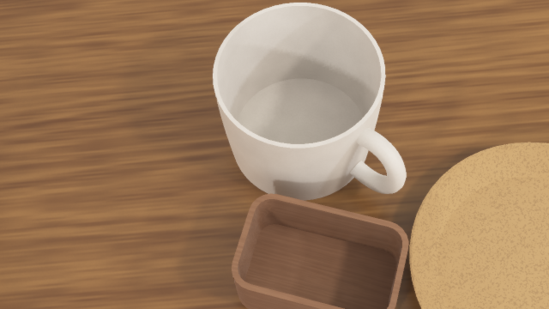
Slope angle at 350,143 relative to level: 89 degrees
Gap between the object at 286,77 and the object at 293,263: 0.012 m
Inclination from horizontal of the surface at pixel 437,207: 34 degrees
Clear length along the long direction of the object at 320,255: 0.078 m
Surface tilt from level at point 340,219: 89 degrees
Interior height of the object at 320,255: 0.035 m
